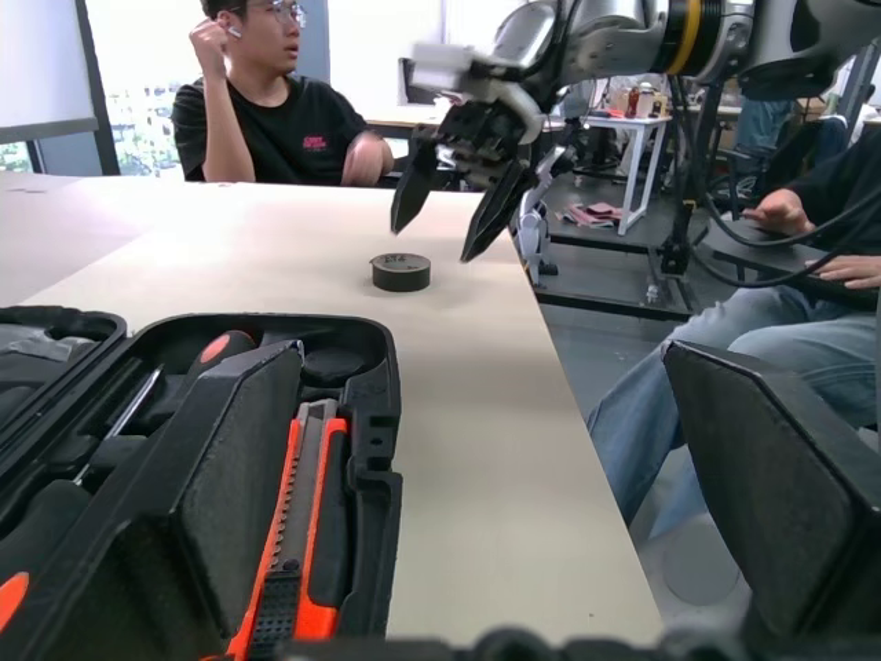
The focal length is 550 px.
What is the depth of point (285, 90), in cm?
112.8
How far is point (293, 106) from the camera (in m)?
1.142
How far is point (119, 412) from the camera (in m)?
0.250
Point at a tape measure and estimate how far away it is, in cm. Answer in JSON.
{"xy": [399, 274], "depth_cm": 42.4}
